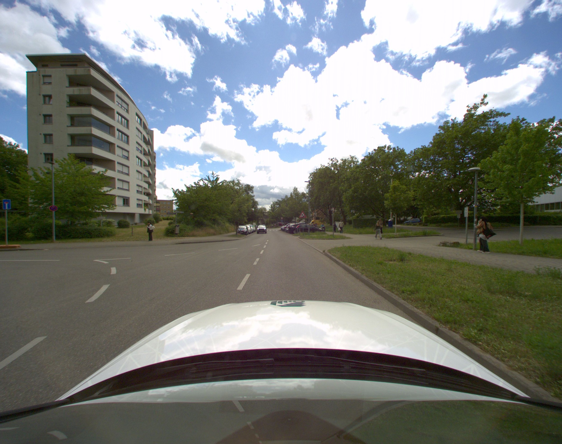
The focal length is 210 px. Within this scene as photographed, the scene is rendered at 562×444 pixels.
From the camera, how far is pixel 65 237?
17.4m

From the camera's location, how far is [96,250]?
13.1 m

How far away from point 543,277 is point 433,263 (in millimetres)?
2236

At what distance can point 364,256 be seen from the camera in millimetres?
8502

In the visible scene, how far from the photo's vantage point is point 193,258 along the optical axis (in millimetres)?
9584

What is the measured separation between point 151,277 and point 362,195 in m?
31.2

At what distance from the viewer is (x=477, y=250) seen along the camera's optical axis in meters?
10.2

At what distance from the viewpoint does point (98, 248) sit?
14.7 meters

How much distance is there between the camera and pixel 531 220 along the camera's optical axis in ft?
84.8

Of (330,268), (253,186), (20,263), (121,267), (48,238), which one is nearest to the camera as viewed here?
(330,268)

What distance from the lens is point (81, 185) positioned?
58.0 ft

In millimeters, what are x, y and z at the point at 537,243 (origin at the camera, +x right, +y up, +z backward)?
(12960, -1148, -10772)

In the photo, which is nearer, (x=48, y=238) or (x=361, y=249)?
(x=361, y=249)

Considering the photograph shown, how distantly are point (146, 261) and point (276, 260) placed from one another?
18.0ft

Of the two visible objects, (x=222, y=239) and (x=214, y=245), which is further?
(x=222, y=239)

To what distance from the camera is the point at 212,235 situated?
1045 inches

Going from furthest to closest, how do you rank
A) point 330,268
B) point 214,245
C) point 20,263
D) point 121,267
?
point 214,245
point 20,263
point 121,267
point 330,268

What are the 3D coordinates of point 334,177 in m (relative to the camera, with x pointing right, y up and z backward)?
(12.02, 10.34, -51.33)

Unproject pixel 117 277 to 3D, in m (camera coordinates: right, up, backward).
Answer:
(-4.91, -1.65, -6.15)

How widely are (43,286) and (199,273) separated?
3.74m

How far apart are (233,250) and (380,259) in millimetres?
7971

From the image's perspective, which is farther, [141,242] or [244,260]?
[141,242]

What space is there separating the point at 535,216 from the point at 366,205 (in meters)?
19.5
